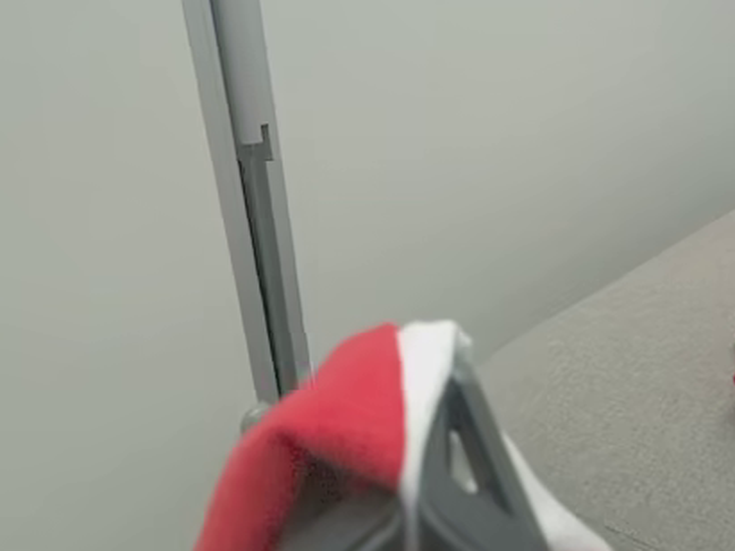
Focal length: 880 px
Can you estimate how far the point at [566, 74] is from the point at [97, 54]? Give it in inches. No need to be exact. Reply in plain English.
Straight-line distance, the point at [97, 54] to the point at [566, 74]: 24 inches.
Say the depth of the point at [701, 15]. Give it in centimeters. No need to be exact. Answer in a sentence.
Measured from the camera, the point at [701, 15] is 131 centimeters away.
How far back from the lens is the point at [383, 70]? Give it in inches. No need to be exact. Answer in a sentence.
The point at [383, 70] has a depth from the camera of 35 inches.
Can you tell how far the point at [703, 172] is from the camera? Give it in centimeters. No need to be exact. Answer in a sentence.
In this image, the depth of the point at [703, 172] is roughly 142 centimeters.
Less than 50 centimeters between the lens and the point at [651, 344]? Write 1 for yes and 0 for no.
0
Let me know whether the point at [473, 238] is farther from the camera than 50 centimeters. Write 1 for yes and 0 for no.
1
